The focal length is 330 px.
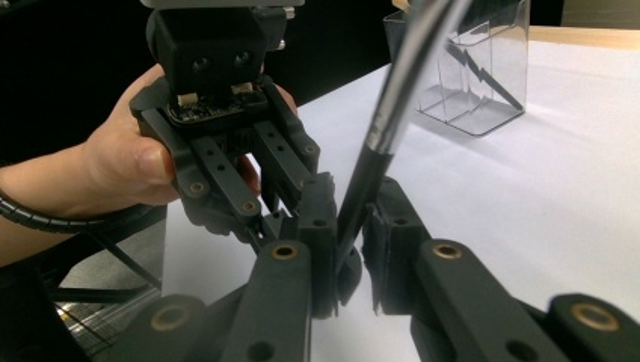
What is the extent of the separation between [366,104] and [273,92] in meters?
0.272

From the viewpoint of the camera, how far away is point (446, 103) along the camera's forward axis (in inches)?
12.20

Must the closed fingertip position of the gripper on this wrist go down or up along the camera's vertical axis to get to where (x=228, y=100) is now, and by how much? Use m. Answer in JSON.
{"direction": "up", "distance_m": 0.046}

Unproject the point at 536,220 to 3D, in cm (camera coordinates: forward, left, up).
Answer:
(20.8, -13.9, -2.6)

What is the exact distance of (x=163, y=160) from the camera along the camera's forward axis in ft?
0.449

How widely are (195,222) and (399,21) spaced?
0.280 m

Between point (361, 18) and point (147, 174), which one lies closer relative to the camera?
point (147, 174)

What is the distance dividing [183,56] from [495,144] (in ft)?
0.829

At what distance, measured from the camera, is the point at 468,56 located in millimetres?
259

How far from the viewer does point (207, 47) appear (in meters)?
0.142

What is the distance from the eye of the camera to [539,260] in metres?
0.187

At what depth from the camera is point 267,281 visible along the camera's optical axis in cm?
6.1

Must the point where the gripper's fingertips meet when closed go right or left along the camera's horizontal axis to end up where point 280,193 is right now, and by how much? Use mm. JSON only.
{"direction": "left", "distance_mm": 28}

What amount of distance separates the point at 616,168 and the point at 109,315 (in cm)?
147.3

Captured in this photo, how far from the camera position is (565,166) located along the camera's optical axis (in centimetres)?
23.5

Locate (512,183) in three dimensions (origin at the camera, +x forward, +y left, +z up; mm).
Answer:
(239, -142, -2)

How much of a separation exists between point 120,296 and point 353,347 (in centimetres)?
134.8

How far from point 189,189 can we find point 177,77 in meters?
0.054

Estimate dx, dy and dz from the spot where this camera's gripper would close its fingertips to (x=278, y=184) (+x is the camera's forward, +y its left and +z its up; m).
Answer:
(0.043, 0.028, 0.005)

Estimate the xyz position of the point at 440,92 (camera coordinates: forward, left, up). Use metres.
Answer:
(0.310, -0.114, 0.083)

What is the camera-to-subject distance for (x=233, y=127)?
0.161 m

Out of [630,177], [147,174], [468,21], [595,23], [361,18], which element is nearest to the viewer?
[147,174]

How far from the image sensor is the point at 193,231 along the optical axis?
0.327 metres

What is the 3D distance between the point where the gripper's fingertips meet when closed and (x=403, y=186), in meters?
0.177

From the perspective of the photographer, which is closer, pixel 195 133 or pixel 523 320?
pixel 523 320

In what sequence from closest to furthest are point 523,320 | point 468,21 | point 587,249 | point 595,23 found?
point 523,320 → point 587,249 → point 468,21 → point 595,23

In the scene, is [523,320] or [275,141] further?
[275,141]
